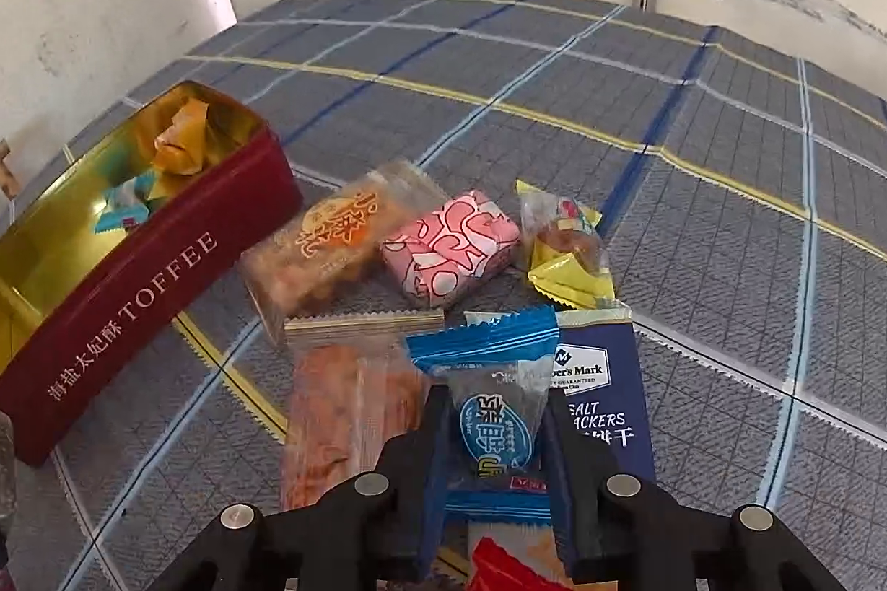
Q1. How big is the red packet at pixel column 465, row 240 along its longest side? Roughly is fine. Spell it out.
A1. Five centimetres.

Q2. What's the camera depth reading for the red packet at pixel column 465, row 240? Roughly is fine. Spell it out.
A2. Sixteen centimetres.

